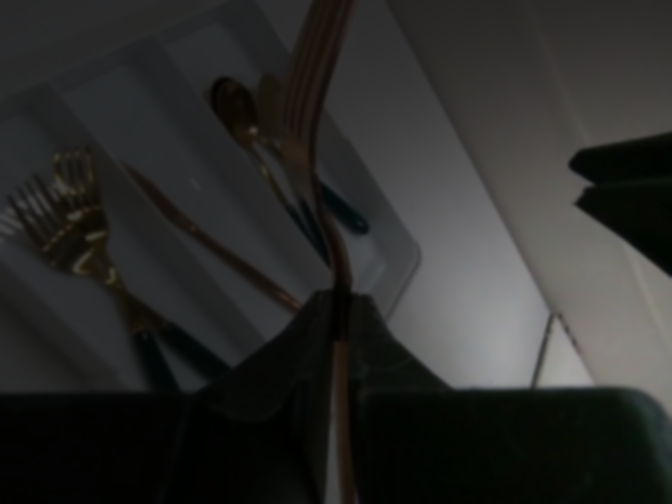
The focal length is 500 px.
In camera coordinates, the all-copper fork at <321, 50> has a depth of 11.4 cm.
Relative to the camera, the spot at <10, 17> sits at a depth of 28.9 cm.
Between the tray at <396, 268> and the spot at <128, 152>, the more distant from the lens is the tray at <396, 268>.
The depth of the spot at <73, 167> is 28.6 cm.
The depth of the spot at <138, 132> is 32.7 cm.
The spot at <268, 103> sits 38.6 cm from the camera.
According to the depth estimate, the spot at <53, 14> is 30.7 cm from the camera.
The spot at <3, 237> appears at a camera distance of 25.9 cm.
